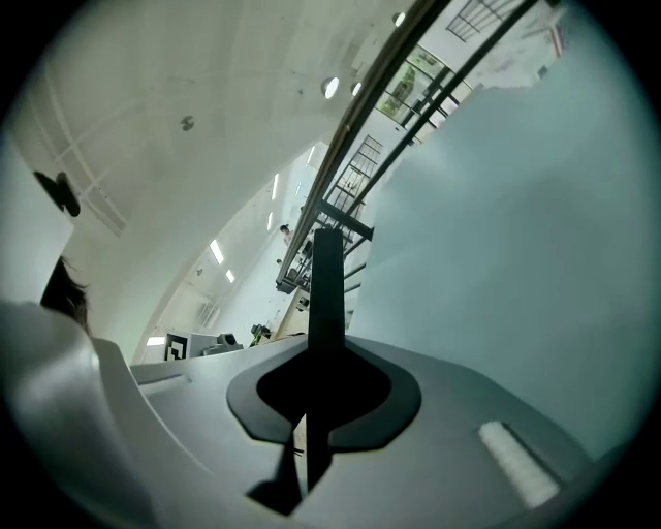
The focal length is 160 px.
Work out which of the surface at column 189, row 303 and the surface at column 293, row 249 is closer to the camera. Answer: surface at column 293, row 249
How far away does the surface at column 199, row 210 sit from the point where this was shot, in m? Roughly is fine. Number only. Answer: 1.8
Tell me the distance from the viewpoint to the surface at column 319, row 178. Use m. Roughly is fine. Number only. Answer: 0.7
